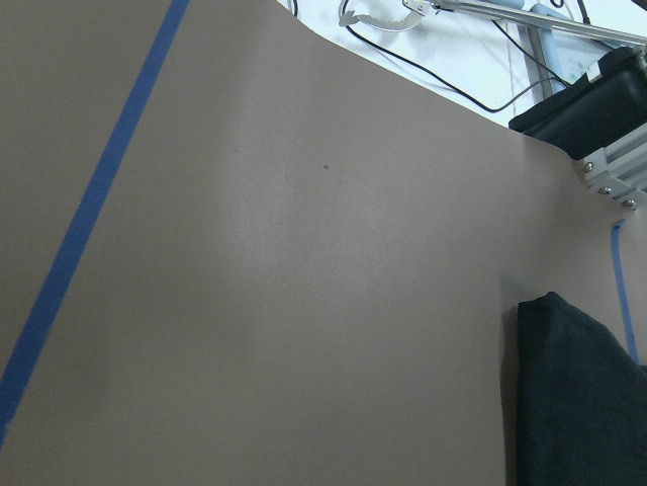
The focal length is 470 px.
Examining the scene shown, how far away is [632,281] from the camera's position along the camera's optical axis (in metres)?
0.406

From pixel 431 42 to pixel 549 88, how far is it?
7.24 inches

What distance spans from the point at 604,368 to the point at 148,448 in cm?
30.8

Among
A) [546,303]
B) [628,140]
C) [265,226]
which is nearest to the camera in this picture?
[265,226]

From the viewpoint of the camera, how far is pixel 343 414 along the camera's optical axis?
0.822ft

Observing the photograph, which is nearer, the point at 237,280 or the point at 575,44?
the point at 237,280

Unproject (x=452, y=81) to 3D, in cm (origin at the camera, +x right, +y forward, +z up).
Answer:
(16.1, 59.0, 20.6)

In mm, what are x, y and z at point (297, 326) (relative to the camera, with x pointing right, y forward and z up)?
(-14, 259, -45)

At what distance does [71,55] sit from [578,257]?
391 mm

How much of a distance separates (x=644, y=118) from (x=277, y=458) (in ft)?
1.320

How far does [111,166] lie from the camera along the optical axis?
250 mm

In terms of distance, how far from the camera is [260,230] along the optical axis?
0.273 m

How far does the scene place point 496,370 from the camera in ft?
1.003

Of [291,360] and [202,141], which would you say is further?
[202,141]

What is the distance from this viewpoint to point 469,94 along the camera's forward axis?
0.595 metres

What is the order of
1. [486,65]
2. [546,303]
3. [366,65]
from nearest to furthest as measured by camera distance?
[546,303]
[366,65]
[486,65]

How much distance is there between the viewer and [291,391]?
24.4 centimetres

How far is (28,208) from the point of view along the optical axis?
0.225 meters

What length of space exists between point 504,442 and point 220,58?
0.302 meters

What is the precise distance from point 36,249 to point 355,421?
0.180m

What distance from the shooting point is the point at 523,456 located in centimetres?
28.6

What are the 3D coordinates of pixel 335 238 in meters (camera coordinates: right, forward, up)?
(0.007, 0.293, 0.005)

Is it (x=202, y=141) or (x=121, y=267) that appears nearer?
(x=121, y=267)
